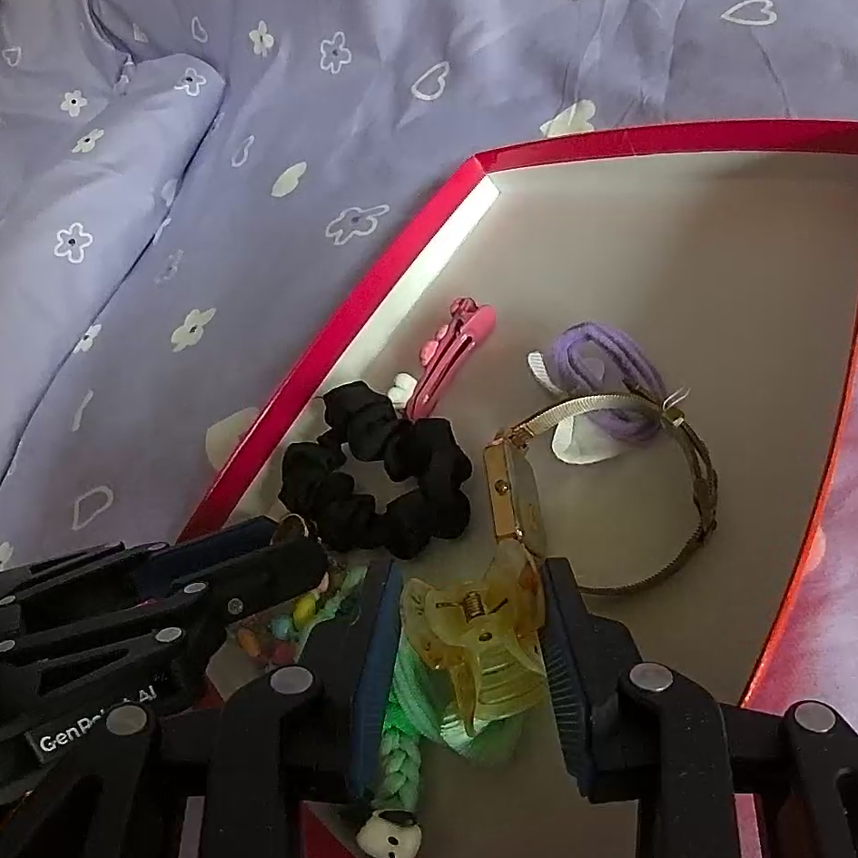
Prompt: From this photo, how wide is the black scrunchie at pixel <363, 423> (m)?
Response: 0.05

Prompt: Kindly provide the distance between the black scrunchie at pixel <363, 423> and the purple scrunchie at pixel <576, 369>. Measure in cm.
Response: 8

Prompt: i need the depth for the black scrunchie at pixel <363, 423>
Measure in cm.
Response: 20

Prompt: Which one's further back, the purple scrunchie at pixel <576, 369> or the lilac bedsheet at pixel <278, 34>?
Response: lilac bedsheet

